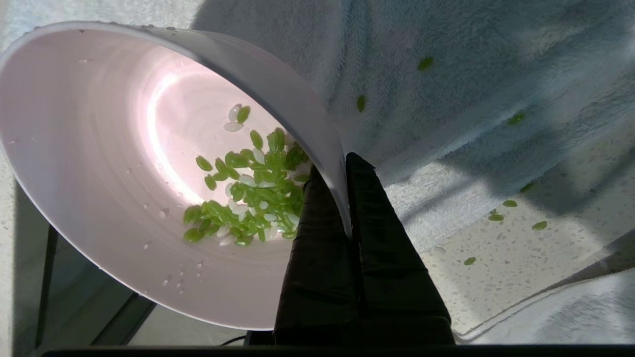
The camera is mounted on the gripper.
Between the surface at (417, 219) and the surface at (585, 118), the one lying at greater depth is the surface at (417, 219).
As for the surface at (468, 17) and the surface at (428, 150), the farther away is the surface at (428, 150).
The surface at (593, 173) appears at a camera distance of 15.8cm.
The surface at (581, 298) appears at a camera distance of 19.1cm.
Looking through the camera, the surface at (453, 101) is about 15.1cm away.
